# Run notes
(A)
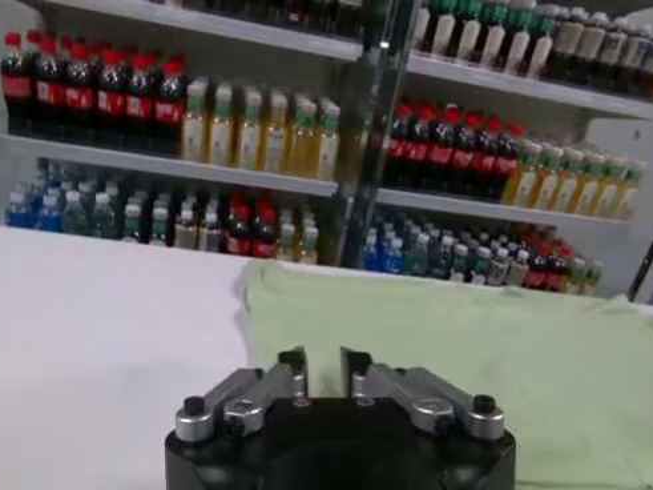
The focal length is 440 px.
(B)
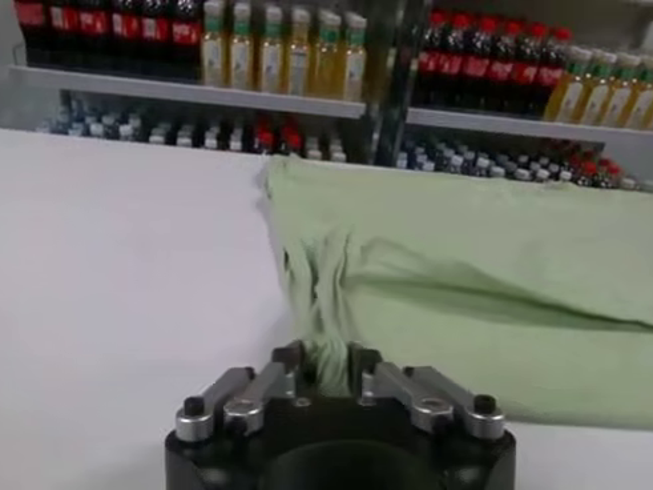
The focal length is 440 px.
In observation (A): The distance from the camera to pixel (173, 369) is 32.5 centimetres.
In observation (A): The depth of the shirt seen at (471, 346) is 44.3 centimetres.
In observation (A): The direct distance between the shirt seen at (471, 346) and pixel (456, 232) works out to 115.3 centimetres.
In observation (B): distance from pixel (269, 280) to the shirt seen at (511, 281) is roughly 17.4 centimetres
